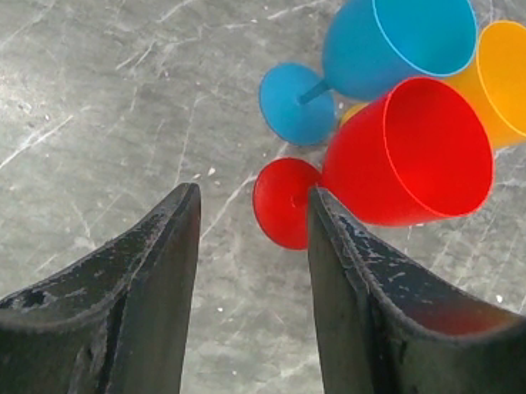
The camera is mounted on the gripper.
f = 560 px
How far are you from the yellow cup seen at column 511, row 83? Measure from the fingertips. Answer in centimeters. Answer: About 33.0 cm
